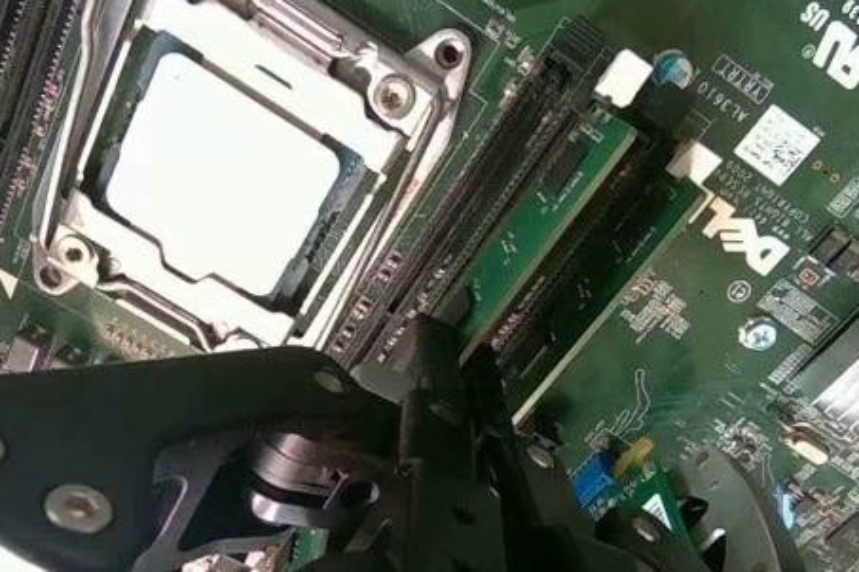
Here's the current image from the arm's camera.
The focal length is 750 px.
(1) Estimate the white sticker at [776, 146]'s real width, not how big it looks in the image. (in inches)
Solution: About 0.5 inches.
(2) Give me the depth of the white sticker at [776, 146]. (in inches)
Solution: About 6.1 inches.
